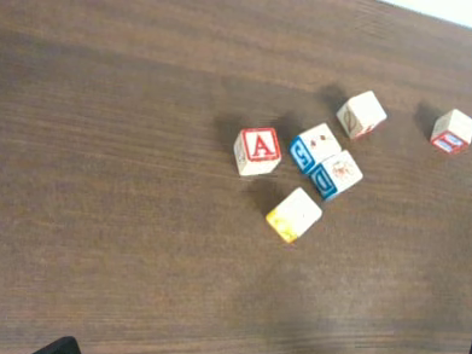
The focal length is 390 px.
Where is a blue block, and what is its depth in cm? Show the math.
Position in the image: (319, 175)
Opposite edges: (315, 168), (332, 197)
Size in the image = sqrt((332 - 315)^2 + (197 - 168)^2) = 34 px
True size ≈ 3.1 cm
Depth = focal length * true size / size in the image = 390 * 3.1 / 34 = 35.6 cm
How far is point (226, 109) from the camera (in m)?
0.366
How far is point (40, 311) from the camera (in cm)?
27.4
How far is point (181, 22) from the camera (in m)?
0.376
